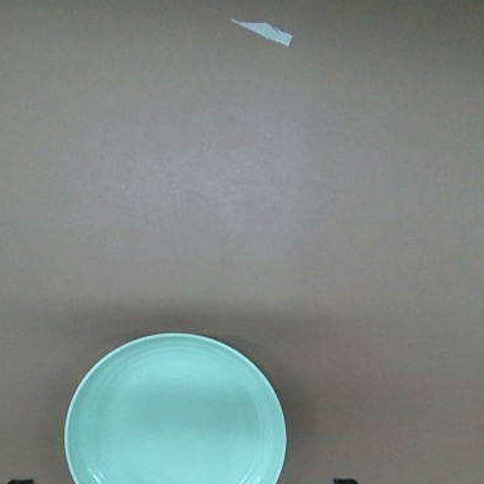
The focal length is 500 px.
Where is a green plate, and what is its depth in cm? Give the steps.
Position in the image: (176, 434)
Opposite edges: (65, 438), (285, 438)
Apparent size = 285 - 65 = 220 px
True size ≈ 19.7 cm
Distance from the camera = focal length * true size / apparent size = 500 * 19.7 / 220 = 44.8 cm
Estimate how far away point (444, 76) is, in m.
0.435
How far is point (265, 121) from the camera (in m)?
0.438
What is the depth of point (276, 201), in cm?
44.6
